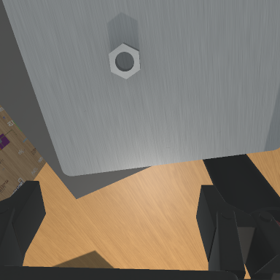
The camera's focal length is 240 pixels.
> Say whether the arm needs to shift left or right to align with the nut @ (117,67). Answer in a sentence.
With respect to the fingers, the nut @ (117,67) is located on the left.
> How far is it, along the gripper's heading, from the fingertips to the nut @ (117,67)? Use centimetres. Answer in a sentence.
To be level with the nut @ (117,67), the gripper must still advance 17.8 centimetres.
